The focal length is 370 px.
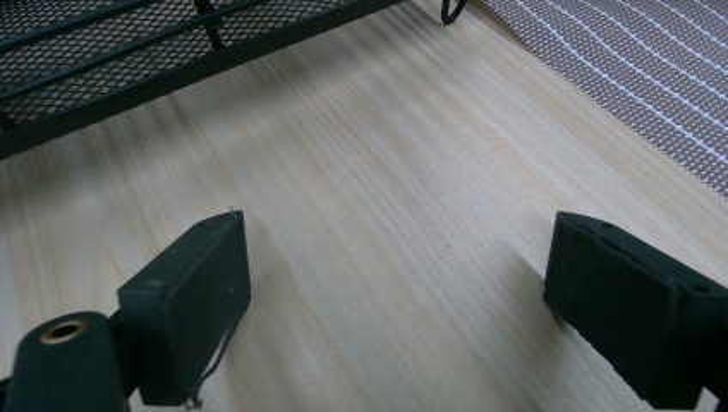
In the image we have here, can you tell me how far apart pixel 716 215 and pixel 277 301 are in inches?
6.28

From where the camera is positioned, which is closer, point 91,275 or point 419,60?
point 91,275

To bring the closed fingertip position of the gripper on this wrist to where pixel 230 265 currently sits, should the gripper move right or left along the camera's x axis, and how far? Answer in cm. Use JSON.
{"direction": "left", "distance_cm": 3.9}

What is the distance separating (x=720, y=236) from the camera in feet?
0.429

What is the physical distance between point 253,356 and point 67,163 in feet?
0.372

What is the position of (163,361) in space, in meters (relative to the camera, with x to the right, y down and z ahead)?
(-0.035, 0.027, 0.064)

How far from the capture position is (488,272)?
0.415 ft

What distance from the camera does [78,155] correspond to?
0.153 m

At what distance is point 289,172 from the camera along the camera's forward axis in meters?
0.147

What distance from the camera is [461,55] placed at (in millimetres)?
175

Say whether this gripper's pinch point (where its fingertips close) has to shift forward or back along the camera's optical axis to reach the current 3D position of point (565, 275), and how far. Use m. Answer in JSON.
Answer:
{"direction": "back", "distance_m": 0.023}

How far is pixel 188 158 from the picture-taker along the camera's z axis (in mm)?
151

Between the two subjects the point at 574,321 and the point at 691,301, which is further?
the point at 574,321

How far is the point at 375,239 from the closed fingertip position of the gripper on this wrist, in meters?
0.022

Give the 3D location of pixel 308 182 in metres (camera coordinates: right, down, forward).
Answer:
(-0.021, -0.009, 0.145)

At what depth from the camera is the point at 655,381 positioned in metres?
0.066

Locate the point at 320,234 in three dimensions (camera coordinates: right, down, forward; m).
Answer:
(-0.015, 0.010, 0.135)

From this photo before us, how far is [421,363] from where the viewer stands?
0.114m

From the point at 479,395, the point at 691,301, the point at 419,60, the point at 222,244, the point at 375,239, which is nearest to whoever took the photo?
the point at 691,301

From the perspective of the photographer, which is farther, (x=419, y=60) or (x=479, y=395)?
(x=419, y=60)

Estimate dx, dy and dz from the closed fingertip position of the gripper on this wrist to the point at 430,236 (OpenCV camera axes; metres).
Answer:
(0.015, 0.004, 0.021)

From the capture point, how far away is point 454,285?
125 mm

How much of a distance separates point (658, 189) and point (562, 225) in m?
0.082

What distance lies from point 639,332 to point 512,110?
0.111 m

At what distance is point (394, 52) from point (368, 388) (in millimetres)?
144

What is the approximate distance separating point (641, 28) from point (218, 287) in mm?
224

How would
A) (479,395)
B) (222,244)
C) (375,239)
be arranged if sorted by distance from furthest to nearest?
(375,239) > (479,395) > (222,244)
